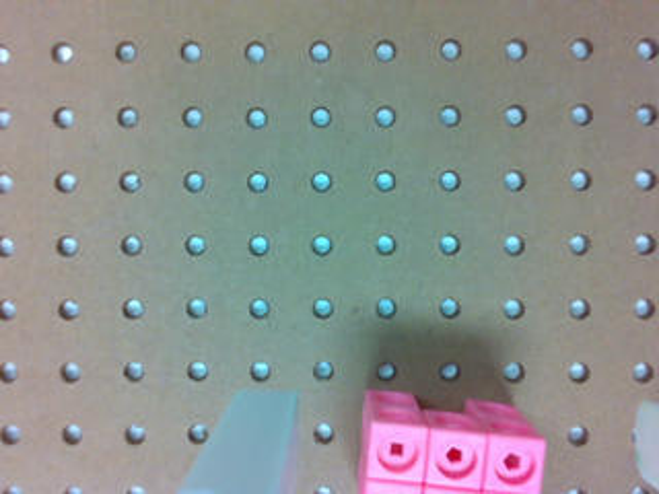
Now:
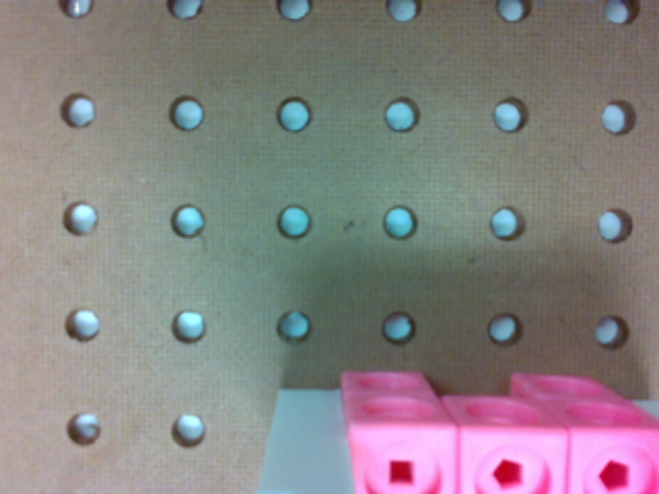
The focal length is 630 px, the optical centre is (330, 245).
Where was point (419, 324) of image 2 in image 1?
[398, 368]
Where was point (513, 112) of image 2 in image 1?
[452, 242]
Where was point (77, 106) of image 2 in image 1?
[194, 242]
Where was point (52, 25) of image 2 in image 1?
[180, 196]
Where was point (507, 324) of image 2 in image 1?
[452, 368]
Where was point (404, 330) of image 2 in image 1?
[390, 372]
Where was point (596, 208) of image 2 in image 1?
[502, 299]
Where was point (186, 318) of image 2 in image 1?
[258, 366]
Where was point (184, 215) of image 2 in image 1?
[256, 304]
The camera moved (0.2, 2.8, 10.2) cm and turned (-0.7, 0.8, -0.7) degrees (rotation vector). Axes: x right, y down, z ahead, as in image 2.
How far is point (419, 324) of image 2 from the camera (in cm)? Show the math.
Match in image 1: (398, 368)
Lens distortion: small
Without the rotation = (398, 368) rotated by (0.7, -0.8, 0.7) degrees = (388, 361)
Shift in y = 361 - 324 = 37 px
Pixels from centre = 361 - 245 = 116 px
Depth = (focal length · move down - pixels from centre · move ahead) / shift = (630 · 2.8 - 116 · 10.2) / 37 = (1764 - 1183.2) / 37 = 580.8 / 37 = 15.7 cm
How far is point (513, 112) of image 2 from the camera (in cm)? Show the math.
Match in image 1: (452, 242)
Lens distortion: small
Without the rotation = (452, 242) rotated by (0.7, -0.8, 0.7) degrees = (443, 236)
Shift in y = 236 - 112 = 124 px
Pixels from centre = 236 - 245 = -9 px
Depth = (focal length · move down - pixels from centre · move ahead) / shift = (630 · 2.8 - (-9) · 10.2) / 124 = (1764 - (-91.8)) / 124 = 1855.8 / 124 = 15.0 cm
